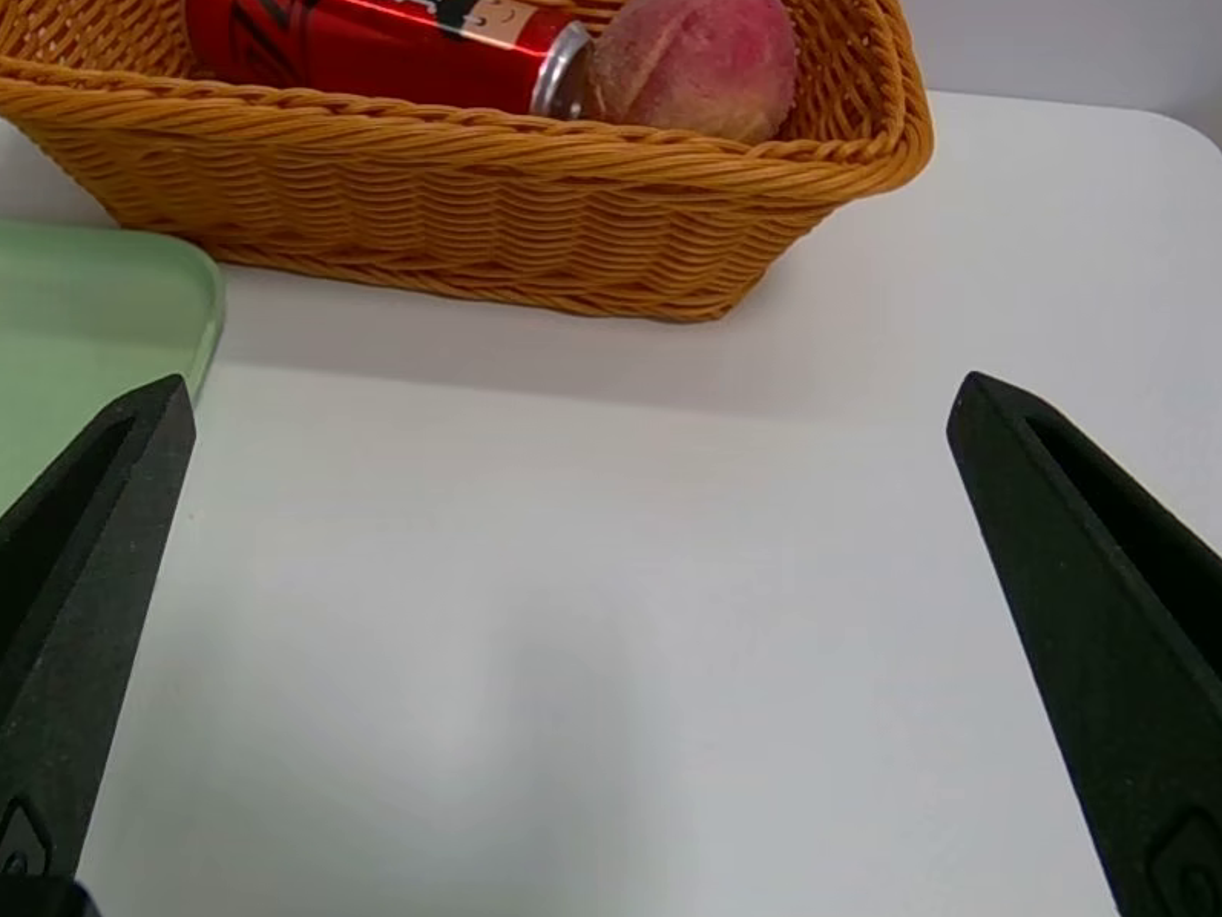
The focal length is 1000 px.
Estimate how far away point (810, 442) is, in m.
0.327
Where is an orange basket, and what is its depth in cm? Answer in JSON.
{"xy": [600, 218], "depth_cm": 30.3}
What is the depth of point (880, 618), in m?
0.283
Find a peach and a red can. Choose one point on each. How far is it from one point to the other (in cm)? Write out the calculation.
Peach: at (695, 65), depth ≈ 32.6 cm
Red can: at (321, 19), depth ≈ 36.2 cm
Offset across the image ≈ 13.2 cm
Depth offset = 36.2 - 32.6 = 3.6 cm
Distance = √(offset across the image² + depth offset²) = √(13.2² + 3.6²) = 13.7 cm
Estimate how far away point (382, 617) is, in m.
0.274
